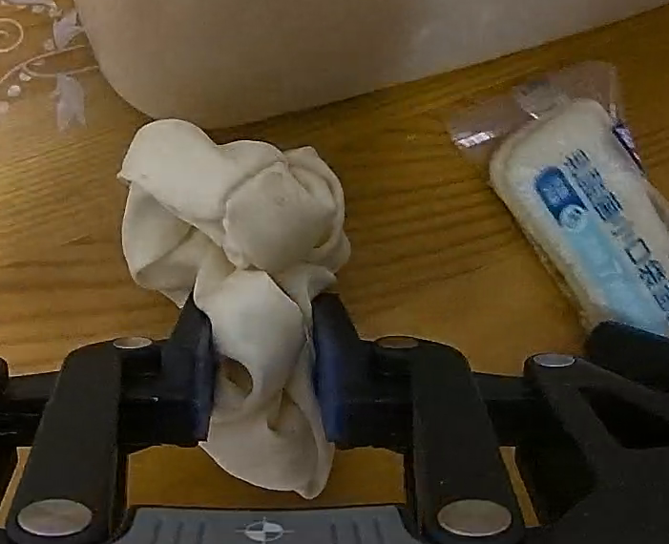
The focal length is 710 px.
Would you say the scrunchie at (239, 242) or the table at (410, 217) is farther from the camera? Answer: the table
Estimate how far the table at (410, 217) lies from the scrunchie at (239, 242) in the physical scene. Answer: 7.6 centimetres
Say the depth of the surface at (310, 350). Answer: 12.8 centimetres
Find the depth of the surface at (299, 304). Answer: 12.9 centimetres
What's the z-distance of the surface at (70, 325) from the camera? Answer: 17.3 centimetres
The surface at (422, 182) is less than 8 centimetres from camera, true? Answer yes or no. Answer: no
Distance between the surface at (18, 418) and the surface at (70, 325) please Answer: 8.3 centimetres
